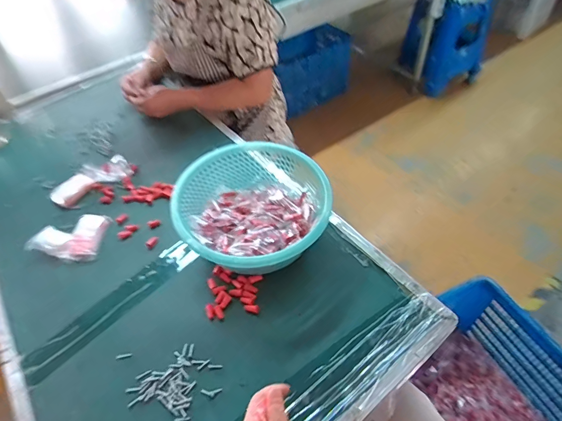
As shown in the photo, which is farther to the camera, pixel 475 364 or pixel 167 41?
pixel 475 364

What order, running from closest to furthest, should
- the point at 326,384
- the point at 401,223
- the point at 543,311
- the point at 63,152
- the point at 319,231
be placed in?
the point at 326,384 → the point at 319,231 → the point at 63,152 → the point at 543,311 → the point at 401,223

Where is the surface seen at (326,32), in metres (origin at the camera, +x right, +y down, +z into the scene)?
(0.274, -1.071, 2.191)

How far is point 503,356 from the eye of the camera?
115.0 cm

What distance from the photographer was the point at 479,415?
3.328 ft

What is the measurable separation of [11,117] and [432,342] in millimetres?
1256

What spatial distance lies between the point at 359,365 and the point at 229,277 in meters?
0.259

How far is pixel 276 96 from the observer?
1.137 metres

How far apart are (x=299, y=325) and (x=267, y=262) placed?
0.377 ft

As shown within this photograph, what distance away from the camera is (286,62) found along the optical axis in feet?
6.501

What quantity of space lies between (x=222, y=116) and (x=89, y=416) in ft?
2.500

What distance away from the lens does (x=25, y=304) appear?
645mm

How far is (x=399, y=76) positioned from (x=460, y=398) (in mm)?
1893

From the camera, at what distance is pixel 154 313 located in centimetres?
66.5

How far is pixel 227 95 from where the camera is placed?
1.027m

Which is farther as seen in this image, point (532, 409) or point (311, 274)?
point (532, 409)

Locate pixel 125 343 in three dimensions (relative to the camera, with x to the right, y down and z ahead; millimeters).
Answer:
(-273, 234, 640)

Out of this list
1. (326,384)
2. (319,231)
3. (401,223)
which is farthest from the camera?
(401,223)

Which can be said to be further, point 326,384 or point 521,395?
point 521,395

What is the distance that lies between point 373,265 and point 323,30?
195.3 centimetres

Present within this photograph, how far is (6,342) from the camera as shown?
0.606 m

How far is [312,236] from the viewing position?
597 millimetres

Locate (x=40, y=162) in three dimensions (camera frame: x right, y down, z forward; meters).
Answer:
(-0.611, -0.121, 0.923)
